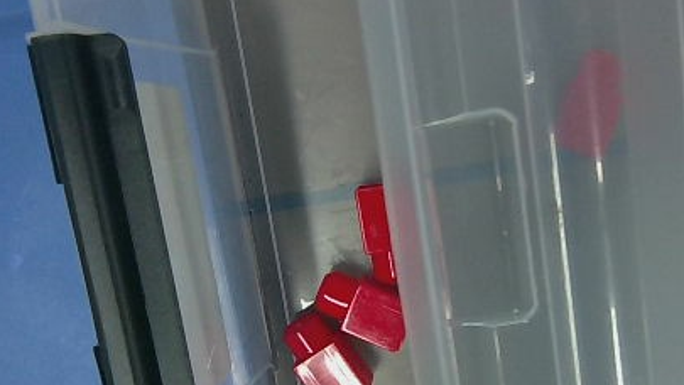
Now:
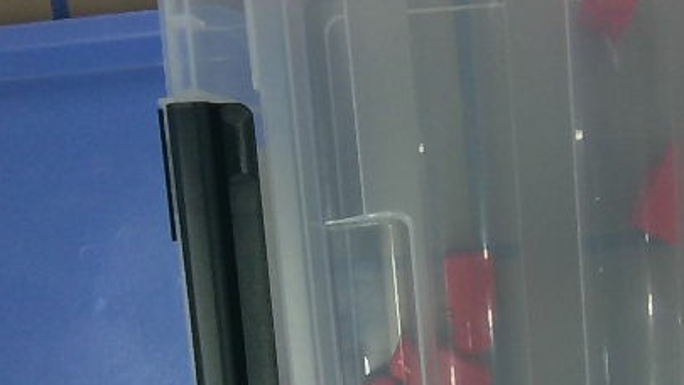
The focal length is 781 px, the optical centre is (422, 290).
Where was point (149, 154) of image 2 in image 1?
hidden
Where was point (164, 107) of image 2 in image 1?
[30, 41]
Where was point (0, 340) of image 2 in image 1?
out of view
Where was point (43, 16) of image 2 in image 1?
out of view
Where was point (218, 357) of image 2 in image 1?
[114, 299]
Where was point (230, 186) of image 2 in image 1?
[109, 122]
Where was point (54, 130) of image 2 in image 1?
out of view
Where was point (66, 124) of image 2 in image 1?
out of view
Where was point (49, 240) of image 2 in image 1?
out of view
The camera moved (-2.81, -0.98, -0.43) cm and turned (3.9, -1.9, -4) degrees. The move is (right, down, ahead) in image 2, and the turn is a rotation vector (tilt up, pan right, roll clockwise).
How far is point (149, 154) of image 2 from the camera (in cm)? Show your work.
In image 1: hidden, so can't triangulate
Depth by eye ≈ 46.6 cm
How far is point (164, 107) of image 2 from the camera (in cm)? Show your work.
In image 1: (30, 41)
Lens distortion: small
Without the rotation = (30, 41) rotated by (-3.9, 1.9, 4) degrees = (85, 77)
Disparity in x = 85 - 164 = -79 px
Pixels from centre = 85 - 422 = -337 px
Depth = (focal length × move right - pixels from centre × move ahead) / disparity = (781 × (-2.81) - (-337) × (-0.43)) / (-79) = (-2194.61 - 144.91) / (-79) = -2339.52 / (-79) = 29.6 cm
